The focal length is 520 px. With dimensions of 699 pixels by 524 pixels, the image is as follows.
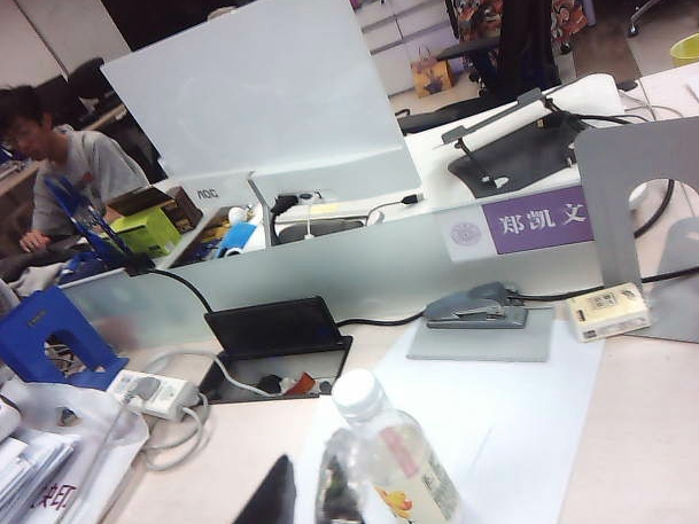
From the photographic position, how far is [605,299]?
60.7cm

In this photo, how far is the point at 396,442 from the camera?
433 mm

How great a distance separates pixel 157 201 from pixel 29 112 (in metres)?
1.278

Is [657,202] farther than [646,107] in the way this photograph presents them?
No

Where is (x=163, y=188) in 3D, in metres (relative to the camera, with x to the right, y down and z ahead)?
(-0.415, -0.164, 1.172)

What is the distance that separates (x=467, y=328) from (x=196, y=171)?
61.2cm

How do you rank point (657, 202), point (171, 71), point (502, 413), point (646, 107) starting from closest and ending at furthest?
point (502, 413) < point (657, 202) < point (171, 71) < point (646, 107)

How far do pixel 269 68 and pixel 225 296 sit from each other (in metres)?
0.366

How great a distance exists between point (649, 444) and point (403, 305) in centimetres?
36.9

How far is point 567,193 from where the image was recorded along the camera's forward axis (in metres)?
0.585

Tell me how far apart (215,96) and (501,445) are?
66.8 cm

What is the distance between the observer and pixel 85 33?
4524 mm

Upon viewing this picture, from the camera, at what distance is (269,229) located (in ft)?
2.985

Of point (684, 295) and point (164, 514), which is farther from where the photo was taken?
point (164, 514)

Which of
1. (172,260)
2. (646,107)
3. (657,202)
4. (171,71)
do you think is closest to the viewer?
(657,202)

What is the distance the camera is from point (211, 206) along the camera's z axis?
42.38 inches

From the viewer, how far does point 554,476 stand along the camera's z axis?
0.503 metres

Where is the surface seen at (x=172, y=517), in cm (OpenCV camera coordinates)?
(-22.2, 32.2, 66.4)

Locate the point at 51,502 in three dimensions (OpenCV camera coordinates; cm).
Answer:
(-41.3, 33.4, 72.9)

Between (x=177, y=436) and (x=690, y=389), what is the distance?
0.663 m

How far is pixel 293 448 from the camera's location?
0.669 metres

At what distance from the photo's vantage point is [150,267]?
111.6 cm

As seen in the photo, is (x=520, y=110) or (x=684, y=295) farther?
(x=520, y=110)
